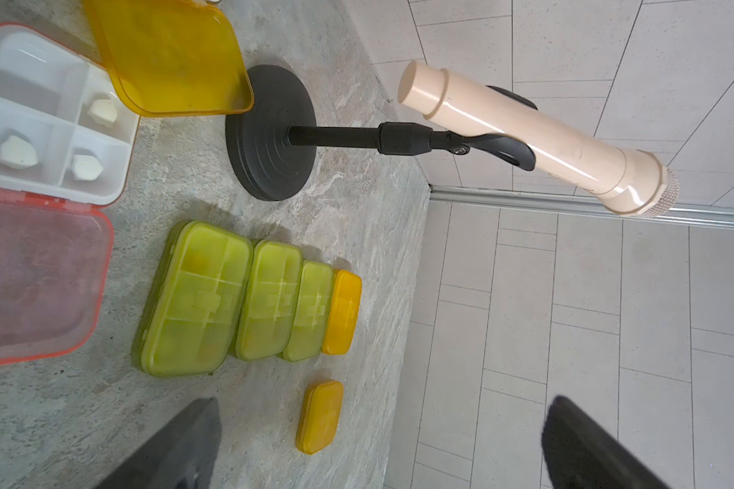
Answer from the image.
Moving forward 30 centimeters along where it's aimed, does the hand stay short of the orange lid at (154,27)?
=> nope
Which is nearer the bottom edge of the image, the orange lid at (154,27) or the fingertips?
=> the fingertips
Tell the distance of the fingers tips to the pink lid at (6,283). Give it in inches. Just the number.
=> 7.3
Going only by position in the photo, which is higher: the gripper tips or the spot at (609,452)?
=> the gripper tips
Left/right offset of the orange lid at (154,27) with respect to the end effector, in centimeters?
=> left by 13.0
